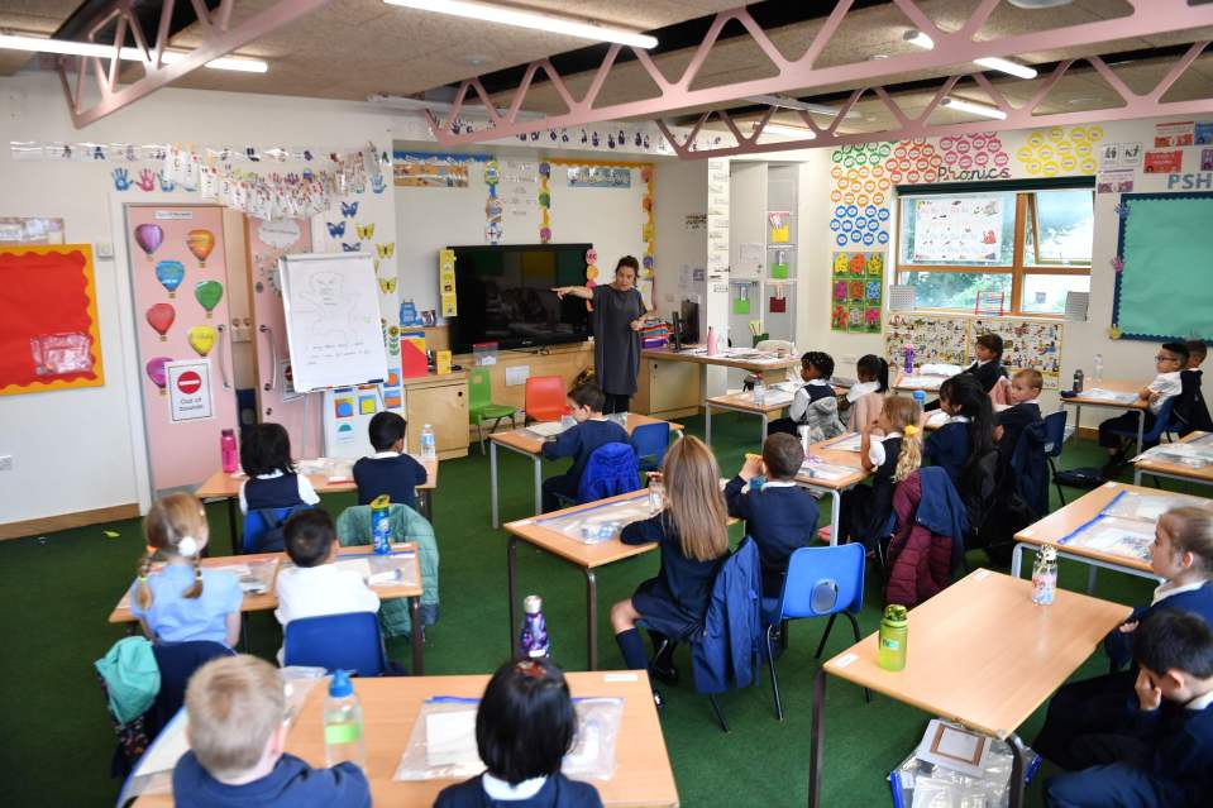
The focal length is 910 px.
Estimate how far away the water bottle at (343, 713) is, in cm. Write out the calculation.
Endpoints: (340, 670), (344, 761)
Physical size ≈ 23.7 cm
Size in pixels = √((344 - 340)² + (761 - 670)²) = 91 px
Depth = focal length × physical size / size in pixels = 910 × 23.7 / 91 = 237.0 cm
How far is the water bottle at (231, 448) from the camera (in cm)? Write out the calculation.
Endpoints: (228, 428), (231, 474)
Physical size ≈ 26.3 cm
Size in pixels = √((231 - 228)² + (474 - 428)²) = 46 px
Depth = focal length × physical size / size in pixels = 910 × 26.3 / 46 = 520.3 cm
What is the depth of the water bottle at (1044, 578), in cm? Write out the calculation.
Endpoints: (1049, 545), (1042, 605)
Physical size ≈ 21.9 cm
Size in pixels = √((1049 - 1042)² + (605 - 545)²) = 60 px
Depth = focal length × physical size / size in pixels = 910 × 21.9 / 60 = 332.1 cm
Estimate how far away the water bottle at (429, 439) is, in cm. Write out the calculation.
Endpoints: (427, 424), (428, 459)
Physical size ≈ 20.9 cm
Size in pixels = √((428 - 427)² + (459 - 424)²) = 35 px
Depth = focal length × physical size / size in pixels = 910 × 20.9 / 35 = 543.4 cm
